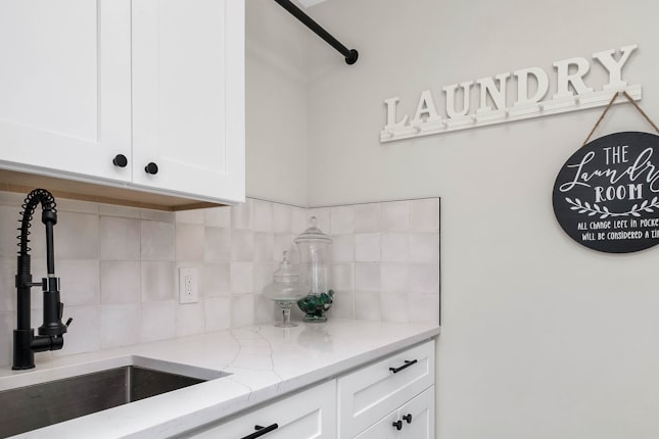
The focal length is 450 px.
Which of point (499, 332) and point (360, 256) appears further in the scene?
point (360, 256)

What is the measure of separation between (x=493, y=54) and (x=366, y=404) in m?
1.43

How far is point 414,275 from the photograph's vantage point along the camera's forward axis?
196 cm

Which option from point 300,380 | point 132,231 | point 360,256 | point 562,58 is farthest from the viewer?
point 360,256

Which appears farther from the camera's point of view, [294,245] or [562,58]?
[294,245]

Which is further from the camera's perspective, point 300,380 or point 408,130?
point 408,130

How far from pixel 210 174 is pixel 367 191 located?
101 cm

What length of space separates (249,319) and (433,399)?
840 mm

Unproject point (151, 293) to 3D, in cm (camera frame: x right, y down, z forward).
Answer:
(-60, 25, 149)

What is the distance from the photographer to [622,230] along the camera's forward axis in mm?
1580

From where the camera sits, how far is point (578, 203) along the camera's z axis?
1.65 meters

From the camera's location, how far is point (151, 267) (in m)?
1.50

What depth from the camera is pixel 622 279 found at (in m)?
1.58

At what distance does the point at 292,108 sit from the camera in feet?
7.43

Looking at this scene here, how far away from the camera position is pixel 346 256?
7.03 ft

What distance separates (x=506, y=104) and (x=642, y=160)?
508 mm

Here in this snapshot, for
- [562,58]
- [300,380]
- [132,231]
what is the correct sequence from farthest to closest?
[562,58] > [132,231] > [300,380]

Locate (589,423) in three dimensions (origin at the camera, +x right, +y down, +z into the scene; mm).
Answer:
(924, 730, 1585)

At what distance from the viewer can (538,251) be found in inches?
67.8

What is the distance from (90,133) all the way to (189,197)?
1.11ft

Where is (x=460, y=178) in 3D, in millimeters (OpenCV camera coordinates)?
(535, -163, 1907)

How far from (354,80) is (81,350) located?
1635 millimetres

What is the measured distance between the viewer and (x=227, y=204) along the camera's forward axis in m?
1.34
